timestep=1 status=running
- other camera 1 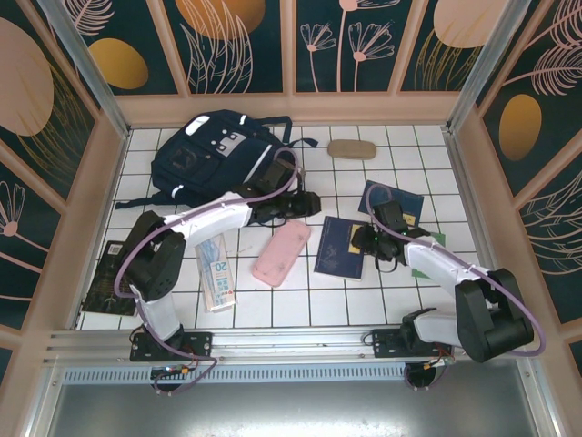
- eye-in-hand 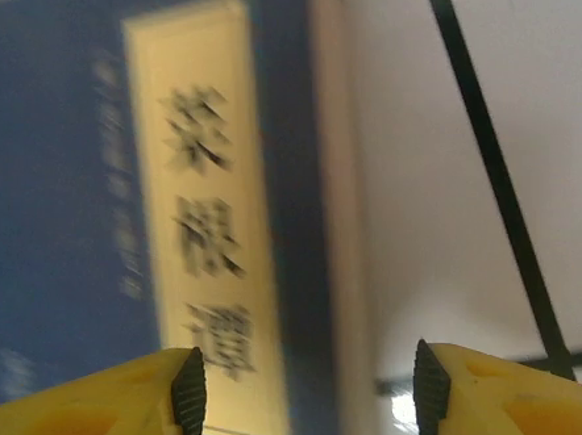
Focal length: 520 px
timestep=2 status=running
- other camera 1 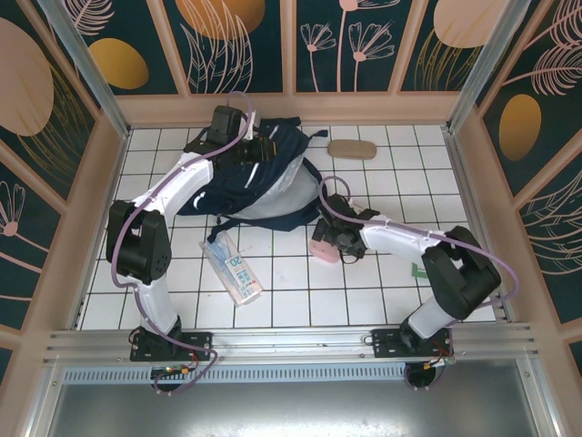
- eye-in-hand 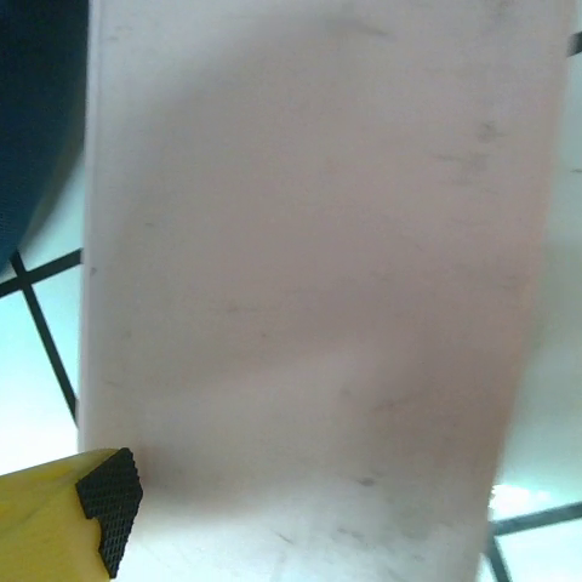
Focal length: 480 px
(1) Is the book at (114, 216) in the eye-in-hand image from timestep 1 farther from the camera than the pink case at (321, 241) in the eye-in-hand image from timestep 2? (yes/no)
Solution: yes
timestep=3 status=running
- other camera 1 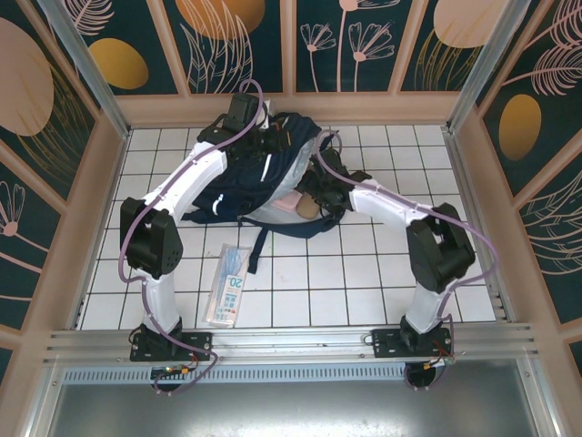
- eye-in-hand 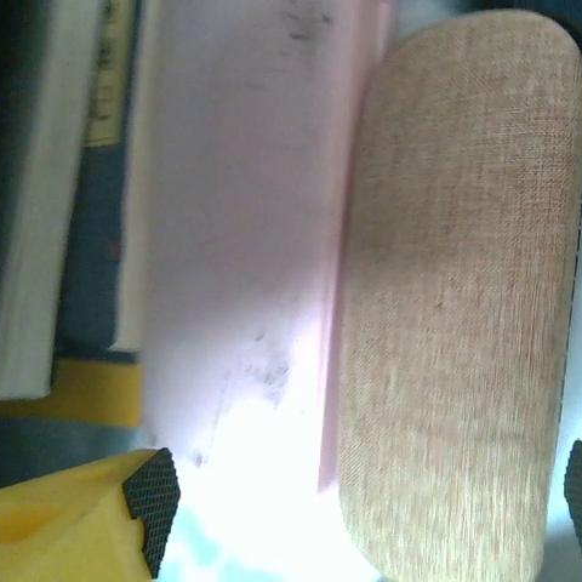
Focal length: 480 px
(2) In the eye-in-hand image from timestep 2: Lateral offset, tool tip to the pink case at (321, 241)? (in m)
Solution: left 0.008 m
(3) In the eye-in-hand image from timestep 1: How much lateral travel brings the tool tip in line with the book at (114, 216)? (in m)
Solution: left 0.045 m
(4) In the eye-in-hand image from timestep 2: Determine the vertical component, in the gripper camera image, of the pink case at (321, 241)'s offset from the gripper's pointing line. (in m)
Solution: up 0.043 m
